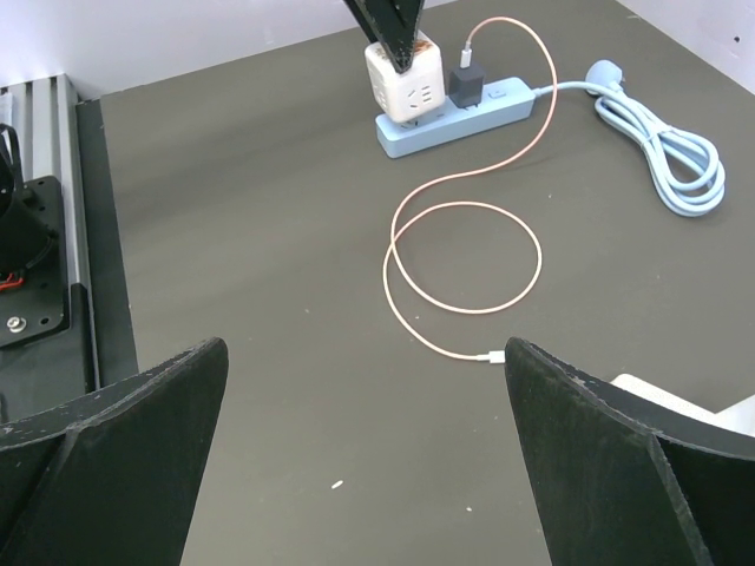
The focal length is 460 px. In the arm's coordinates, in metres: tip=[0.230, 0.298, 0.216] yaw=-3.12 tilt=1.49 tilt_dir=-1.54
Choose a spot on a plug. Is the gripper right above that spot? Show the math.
Plug: at (413, 93)
Spot straight below the gripper: (375, 486)
Offset right in the image ≈ 0.035 m
Offset up in the image ≈ 0.313 m
Image right, in the arm's axes = (cos(yaw), sin(yaw)) = (cos(-3.12), sin(-3.12)) = (-1.000, -0.022)
Image up, in the arm's axes = (-sin(yaw), cos(yaw)) = (0.022, -1.000)
Move = offset right × image right + offset up × image up = 0.035 × (-1.000, -0.022) + 0.313 × (0.022, -1.000) = (-0.028, -0.314) m
New position = tip + move = (0.230, 0.298) + (-0.028, -0.314) = (0.202, -0.016) m
Distance to move = √((-0.028)² + (-0.314)²) = 0.315 m
Lined up (within 0.02 m)? 0.315 ≥ 0.02, so no
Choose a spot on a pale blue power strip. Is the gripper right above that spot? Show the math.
Pale blue power strip: at (507, 103)
Spot straight below the gripper: (375, 486)
Offset right in the image ≈ 0.140 m
Offset up in the image ≈ 0.371 m
Image right, in the arm's axes = (cos(yaw), sin(yaw)) = (cos(-3.12), sin(-3.12)) = (-1.000, -0.022)
Image up, in the arm's axes = (-sin(yaw), cos(yaw)) = (0.022, -1.000)
Move = offset right × image right + offset up × image up = 0.140 × (-1.000, -0.022) + 0.371 × (0.022, -1.000) = (-0.132, -0.374) m
New position = tip + move = (0.230, 0.298) + (-0.132, -0.374) = (0.098, -0.076) m
Distance to move = √((-0.132)² + (-0.374)²) = 0.397 m
Lined up (within 0.02 m)? 0.397 ≥ 0.02, so no
